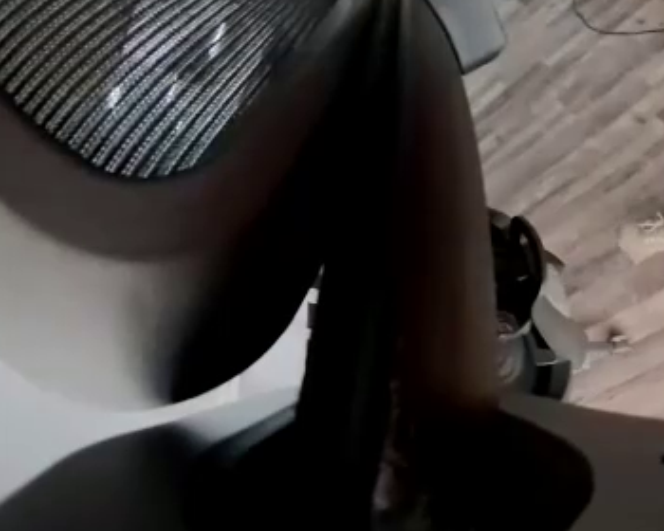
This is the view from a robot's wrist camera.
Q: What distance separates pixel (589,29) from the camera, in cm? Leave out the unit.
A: 74.8
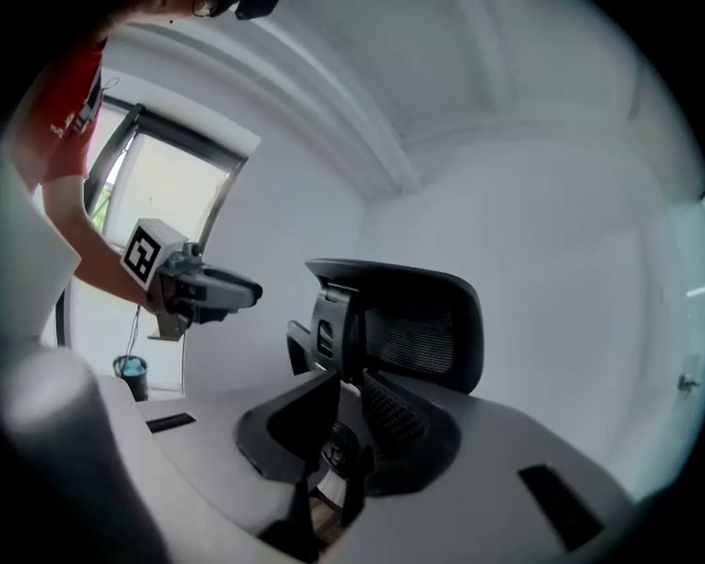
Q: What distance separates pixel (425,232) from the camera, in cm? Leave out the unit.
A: 125.5
